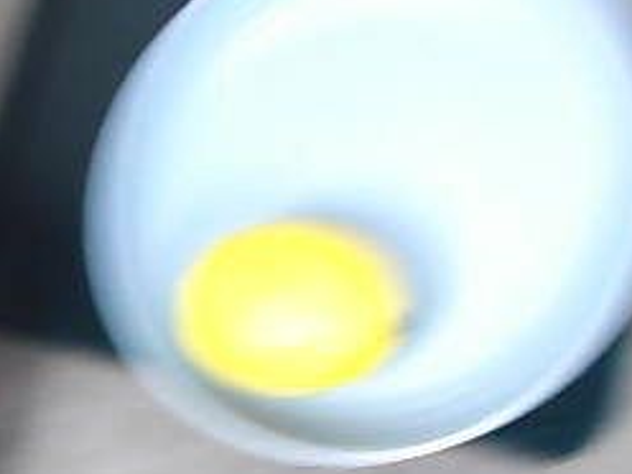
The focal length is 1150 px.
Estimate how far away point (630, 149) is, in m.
0.38
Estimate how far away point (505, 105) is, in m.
0.41
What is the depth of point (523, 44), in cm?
40.4
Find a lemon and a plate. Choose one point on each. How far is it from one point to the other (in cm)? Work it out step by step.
Lemon: at (291, 307), depth ≈ 35.8 cm
Plate: at (459, 105), depth ≈ 41.0 cm
Offset in the image plane ≈ 9.4 cm
Depth offset = 41.0 - 35.8 = 5.2 cm
Straight-line distance = sqrt(offset in the image plane^2 + depth offset^2) = sqrt(9.4^2 + 5.2^2) = 10.7 cm
